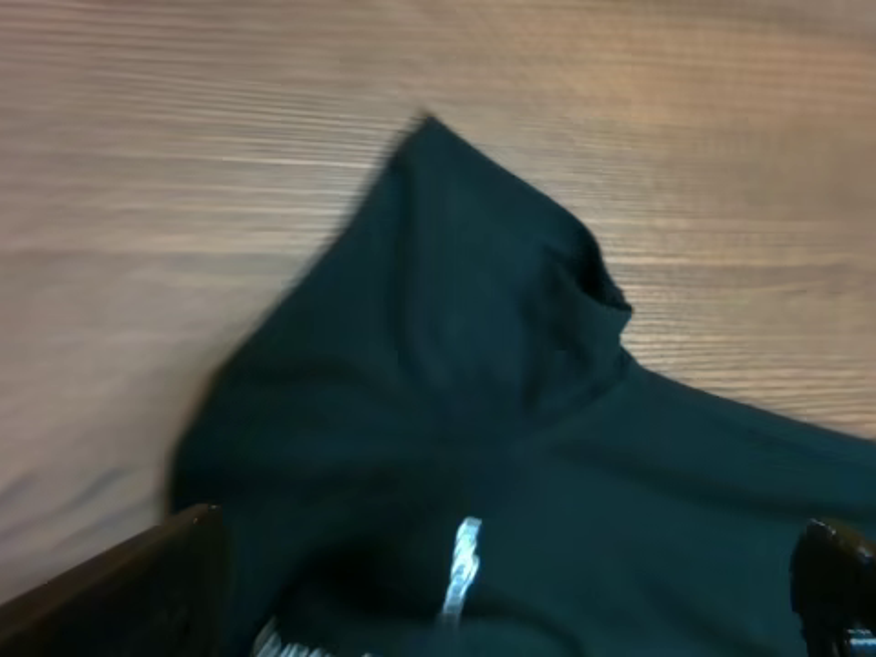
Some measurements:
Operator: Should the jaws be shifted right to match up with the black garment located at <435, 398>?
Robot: no
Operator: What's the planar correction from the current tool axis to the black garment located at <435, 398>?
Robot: 3.7 cm to the left / 7.3 cm down.
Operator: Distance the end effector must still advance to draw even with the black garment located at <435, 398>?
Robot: Approximately 15.6 cm.
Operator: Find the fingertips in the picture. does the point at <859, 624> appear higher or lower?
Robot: Lower.
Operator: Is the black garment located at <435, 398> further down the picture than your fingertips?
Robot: No.
